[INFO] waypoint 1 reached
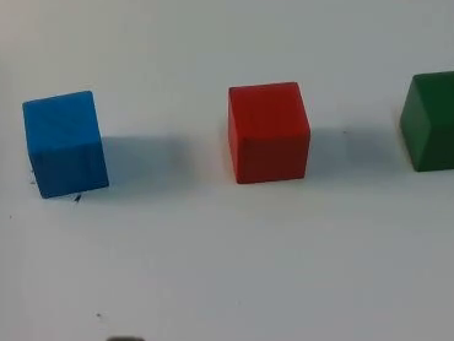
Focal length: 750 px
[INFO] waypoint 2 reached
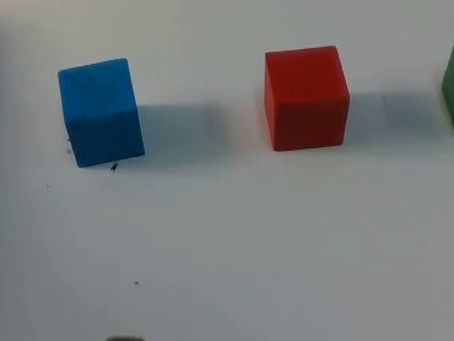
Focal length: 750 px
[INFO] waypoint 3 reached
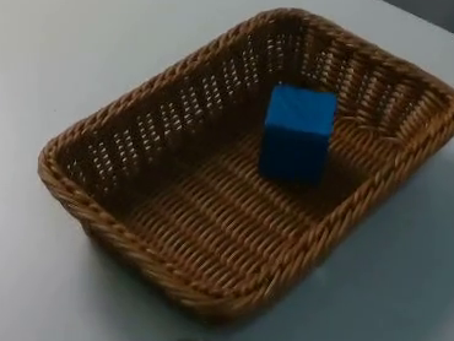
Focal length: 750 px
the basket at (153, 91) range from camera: 0.564 m.
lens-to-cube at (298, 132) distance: 0.546 m.
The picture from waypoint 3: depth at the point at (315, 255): 0.468 m.
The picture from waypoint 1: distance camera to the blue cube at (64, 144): 0.483 m.
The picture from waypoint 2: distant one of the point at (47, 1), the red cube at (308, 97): The point at (47, 1).
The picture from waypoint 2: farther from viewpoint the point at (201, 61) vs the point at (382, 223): The point at (201, 61).
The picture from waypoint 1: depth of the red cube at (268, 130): 0.491 m.
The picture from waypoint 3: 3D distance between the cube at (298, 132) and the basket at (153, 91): 0.114 m.
